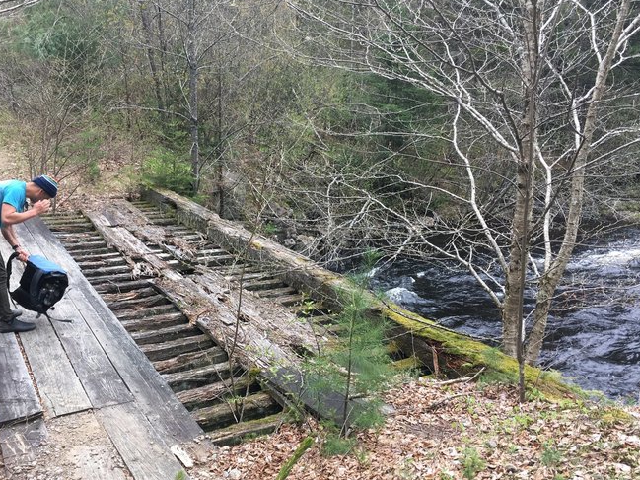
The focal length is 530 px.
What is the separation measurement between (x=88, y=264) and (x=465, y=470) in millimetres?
6328

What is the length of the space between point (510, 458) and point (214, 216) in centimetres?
732

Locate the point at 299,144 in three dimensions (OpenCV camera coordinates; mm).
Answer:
(-543, -2491, 13678)

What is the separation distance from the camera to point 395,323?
6.45 metres

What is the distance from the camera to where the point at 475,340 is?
6910 millimetres

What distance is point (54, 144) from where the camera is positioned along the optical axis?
42.4 feet

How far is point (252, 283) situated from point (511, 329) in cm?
377

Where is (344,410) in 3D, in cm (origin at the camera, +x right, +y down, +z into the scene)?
(21, 143, 439)

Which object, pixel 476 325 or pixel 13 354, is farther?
pixel 476 325

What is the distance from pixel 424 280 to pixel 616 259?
499cm

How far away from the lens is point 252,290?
314 inches

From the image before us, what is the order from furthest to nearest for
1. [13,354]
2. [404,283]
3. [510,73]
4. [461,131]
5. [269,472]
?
1. [404,283]
2. [461,131]
3. [510,73]
4. [13,354]
5. [269,472]

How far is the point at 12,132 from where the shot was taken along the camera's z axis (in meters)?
15.2

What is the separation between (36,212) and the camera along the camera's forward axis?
5328 millimetres

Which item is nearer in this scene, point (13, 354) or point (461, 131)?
point (13, 354)

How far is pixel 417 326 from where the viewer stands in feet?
20.9

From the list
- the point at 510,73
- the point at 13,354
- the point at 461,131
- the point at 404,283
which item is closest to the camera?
the point at 13,354

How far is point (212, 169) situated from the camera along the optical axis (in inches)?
535

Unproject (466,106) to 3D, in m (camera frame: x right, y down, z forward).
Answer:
(1.65, -1.49, 5.94)

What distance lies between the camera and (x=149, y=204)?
471 inches

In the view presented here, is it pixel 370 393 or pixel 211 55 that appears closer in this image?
pixel 370 393

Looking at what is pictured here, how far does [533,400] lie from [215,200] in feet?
33.0
